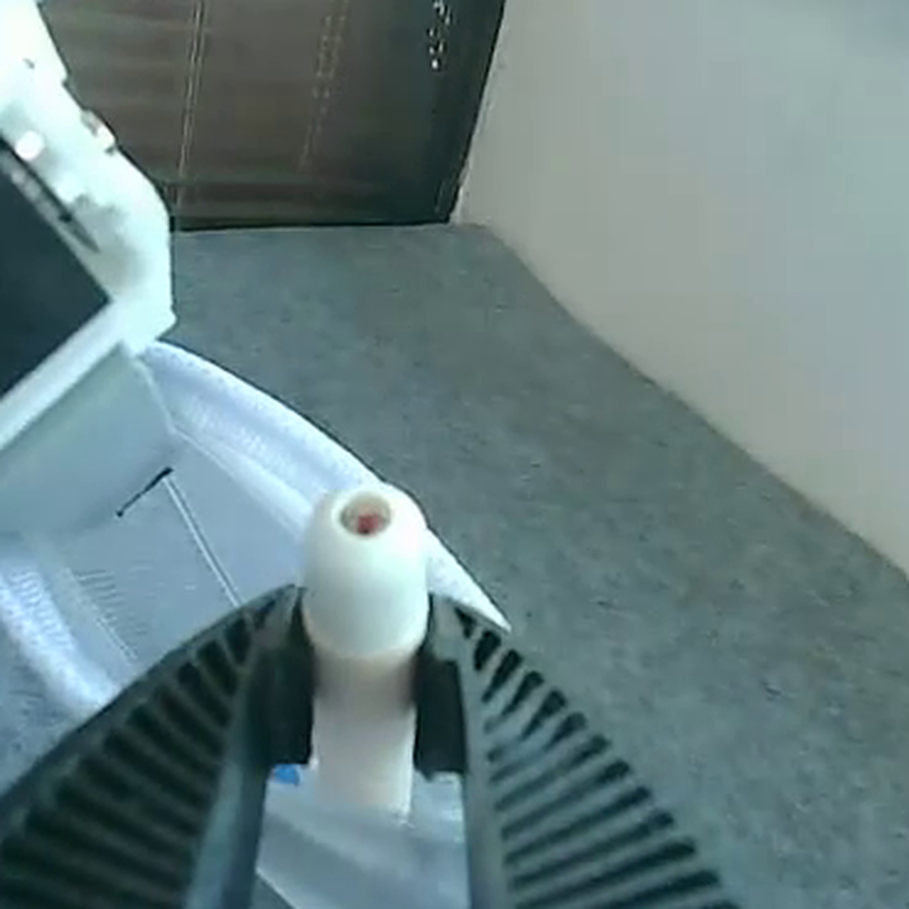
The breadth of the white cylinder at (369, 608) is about 11 mm.
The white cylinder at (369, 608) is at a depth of 115 mm.
